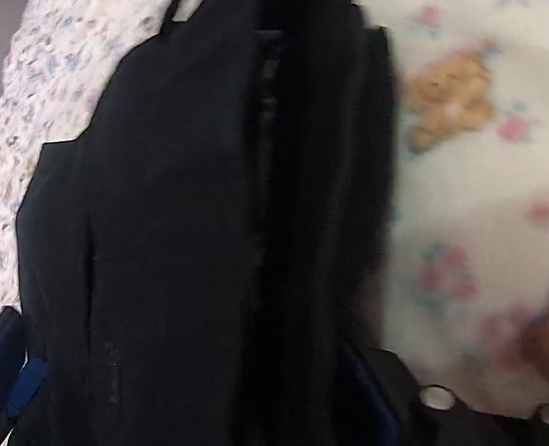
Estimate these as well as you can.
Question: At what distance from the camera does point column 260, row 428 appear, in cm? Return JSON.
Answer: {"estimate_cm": 9.7}

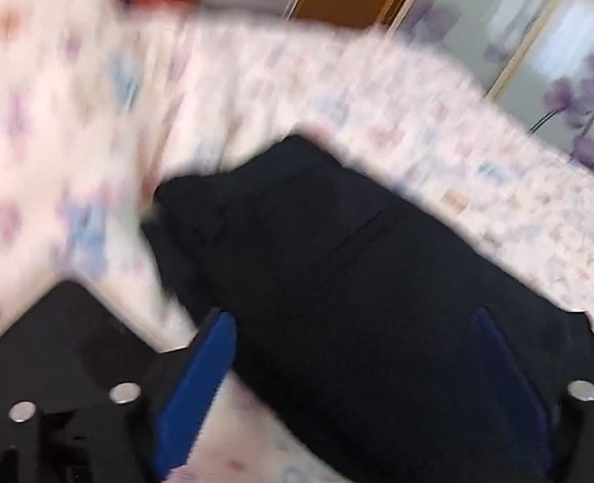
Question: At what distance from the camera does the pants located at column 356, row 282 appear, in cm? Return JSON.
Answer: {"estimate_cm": 21.9}

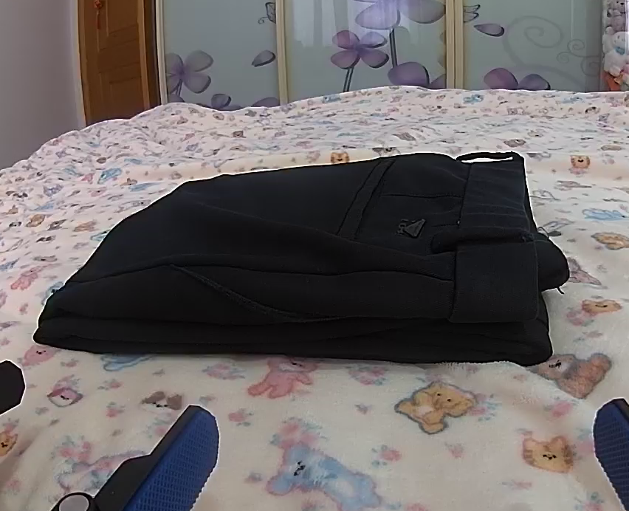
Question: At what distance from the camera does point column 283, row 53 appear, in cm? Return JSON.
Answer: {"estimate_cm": 215.5}

